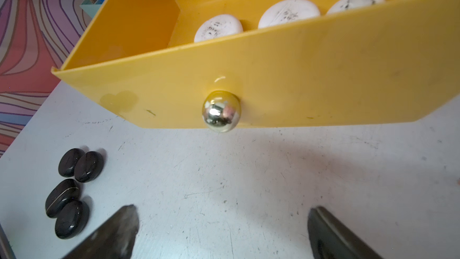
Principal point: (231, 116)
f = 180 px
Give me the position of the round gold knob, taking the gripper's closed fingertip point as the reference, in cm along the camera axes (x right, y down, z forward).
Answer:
(-0.3, -5.2, 0.1)
